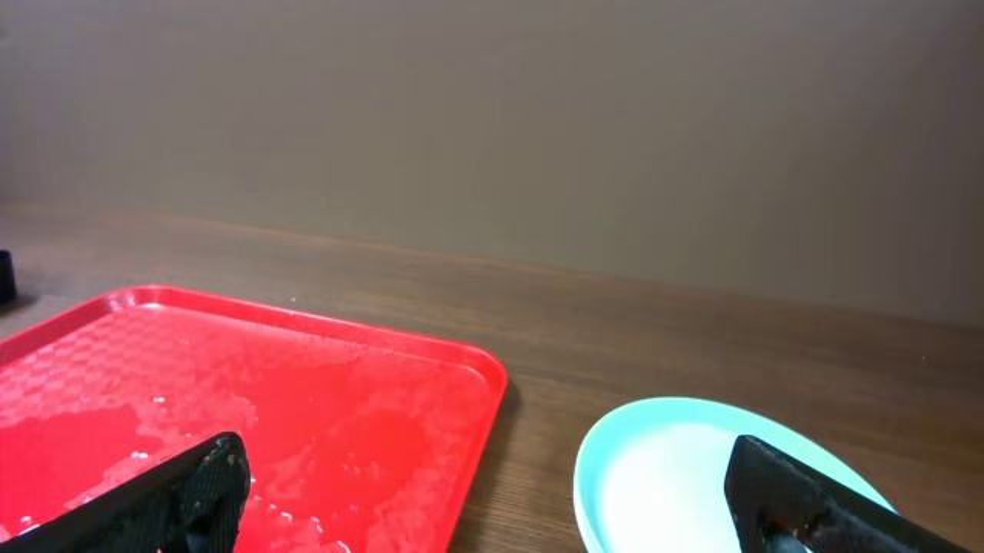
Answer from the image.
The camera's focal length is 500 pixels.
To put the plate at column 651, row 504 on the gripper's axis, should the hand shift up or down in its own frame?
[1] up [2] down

[2] down

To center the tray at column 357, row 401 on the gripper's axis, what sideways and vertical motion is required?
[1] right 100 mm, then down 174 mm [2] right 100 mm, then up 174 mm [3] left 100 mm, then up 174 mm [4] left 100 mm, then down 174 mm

[4] left 100 mm, then down 174 mm

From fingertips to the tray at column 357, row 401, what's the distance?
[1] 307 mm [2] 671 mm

[1] 307 mm

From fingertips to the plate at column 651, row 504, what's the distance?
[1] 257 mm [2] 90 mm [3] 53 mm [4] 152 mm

[1] 257 mm

